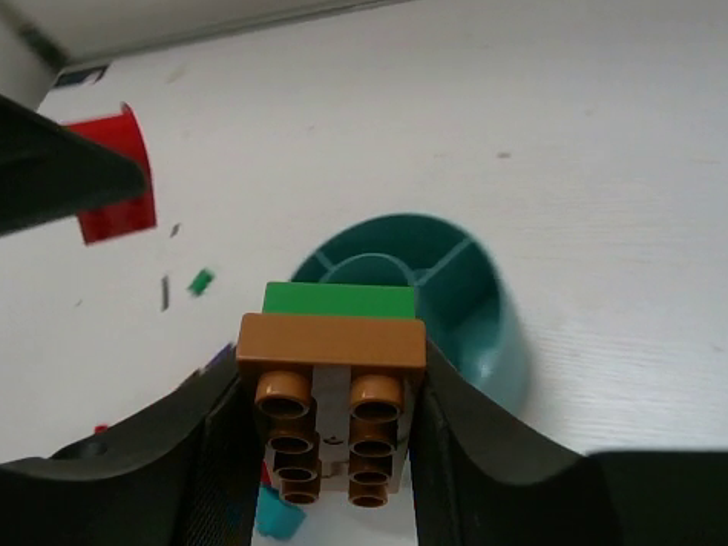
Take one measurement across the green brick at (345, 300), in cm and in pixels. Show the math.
Actual span: about 3.1 cm
Edges: (266, 297), (414, 303)
Apparent span = sqrt((414 - 266)^2 + (303 - 297)^2) = 148 px
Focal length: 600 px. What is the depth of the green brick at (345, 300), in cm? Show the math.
Depth = focal length * actual span / apparent span = 600 * 3.1 / 148 = 12.6 cm
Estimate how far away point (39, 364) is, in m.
0.60
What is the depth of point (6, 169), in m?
0.21
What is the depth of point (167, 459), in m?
0.07
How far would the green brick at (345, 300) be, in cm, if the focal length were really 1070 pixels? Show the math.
Depth = focal length * actual span / apparent span = 1070 * 3.1 / 148 = 22.4 cm
